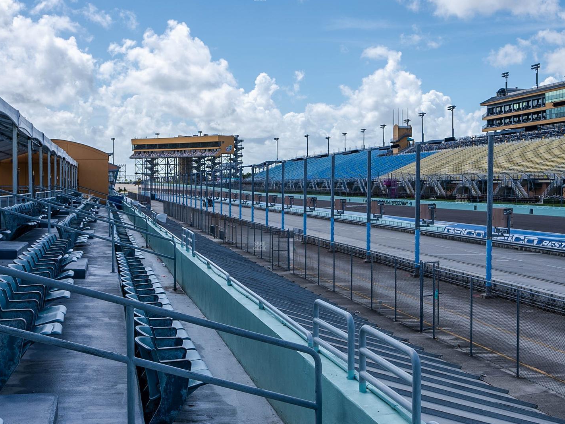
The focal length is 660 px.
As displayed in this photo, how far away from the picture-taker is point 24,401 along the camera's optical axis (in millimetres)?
5588

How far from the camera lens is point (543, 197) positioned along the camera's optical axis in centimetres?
5427

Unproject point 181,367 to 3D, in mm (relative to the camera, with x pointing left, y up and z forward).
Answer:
(1000, -1557, 6743)

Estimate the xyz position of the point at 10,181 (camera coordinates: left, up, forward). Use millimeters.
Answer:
(20531, 2361, 52704)

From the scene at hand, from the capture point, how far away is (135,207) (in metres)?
44.6

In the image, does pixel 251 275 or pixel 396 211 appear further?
pixel 396 211

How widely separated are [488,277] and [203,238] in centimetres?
1247

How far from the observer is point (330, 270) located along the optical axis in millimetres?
27389

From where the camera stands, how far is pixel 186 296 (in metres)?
16.9

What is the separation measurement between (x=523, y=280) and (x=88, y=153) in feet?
164

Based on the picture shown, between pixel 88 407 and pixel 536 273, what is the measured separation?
74.3 feet

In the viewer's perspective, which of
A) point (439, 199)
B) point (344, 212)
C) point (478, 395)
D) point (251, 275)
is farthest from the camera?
point (439, 199)

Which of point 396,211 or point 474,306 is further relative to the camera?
point 396,211

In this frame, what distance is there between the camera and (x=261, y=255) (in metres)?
34.2

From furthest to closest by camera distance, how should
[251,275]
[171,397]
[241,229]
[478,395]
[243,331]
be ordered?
[241,229]
[251,275]
[478,395]
[171,397]
[243,331]

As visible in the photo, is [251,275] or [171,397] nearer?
[171,397]

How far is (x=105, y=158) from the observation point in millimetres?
66328

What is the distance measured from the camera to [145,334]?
7401mm

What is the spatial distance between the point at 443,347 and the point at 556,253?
18.2 m

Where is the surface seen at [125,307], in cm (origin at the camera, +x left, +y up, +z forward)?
(110, -68, 482)

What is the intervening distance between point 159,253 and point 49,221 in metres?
5.75

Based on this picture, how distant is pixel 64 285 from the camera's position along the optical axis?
14.4 ft

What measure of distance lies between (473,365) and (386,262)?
47.5 ft
